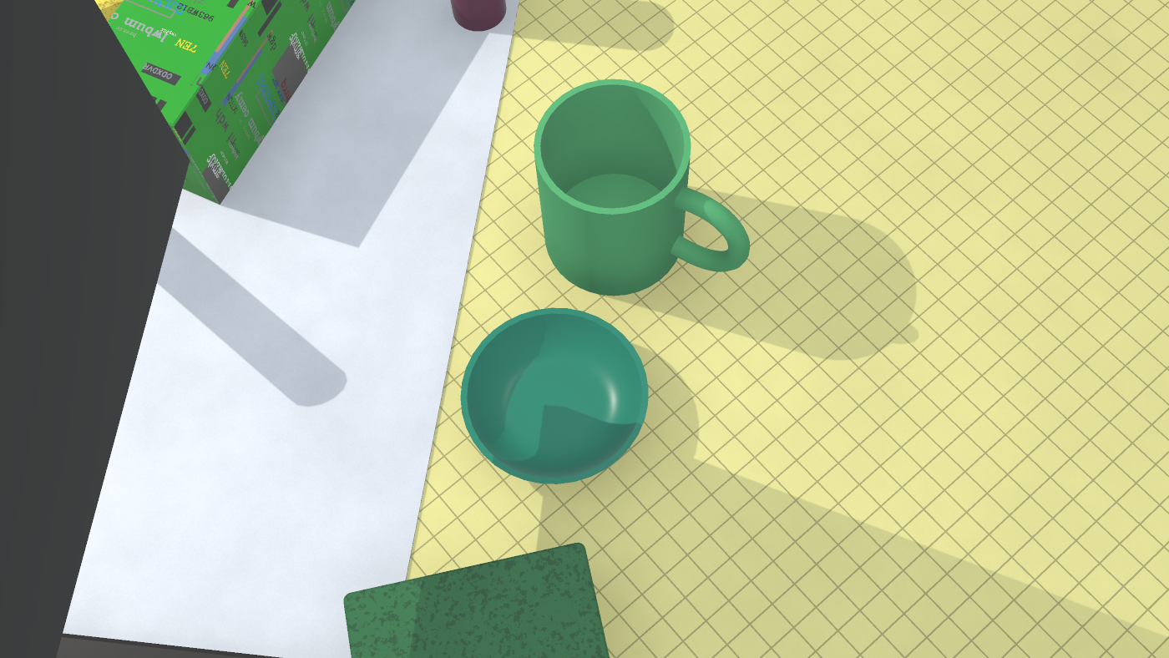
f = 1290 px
What is the distance between the camera and the bowl located at (x=554, y=396)? Tell me briefly.
Answer: About 61.2 cm from the camera.
What is the distance between the camera and the mug located at (x=620, y=169)? Tell me briefly.
Answer: About 65.4 cm from the camera.
What is the distance between the camera and the surface at (x=1084, y=397)? Tell me briefly.
Answer: About 60.8 cm from the camera.
What is the distance between the camera and the surface at (x=142, y=62)? Tell me briefly.
Answer: About 60.7 cm from the camera.
What is the distance between the camera and the surface at (x=107, y=485)? Tell me briefly.
Answer: About 60.3 cm from the camera.
